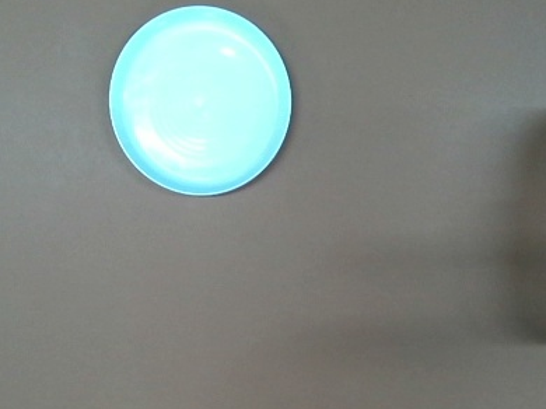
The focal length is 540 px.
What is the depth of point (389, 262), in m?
0.597
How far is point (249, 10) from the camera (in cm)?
55.1
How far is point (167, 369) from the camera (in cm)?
61.8
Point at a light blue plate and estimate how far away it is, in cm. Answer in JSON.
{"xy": [199, 93], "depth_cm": 55.9}
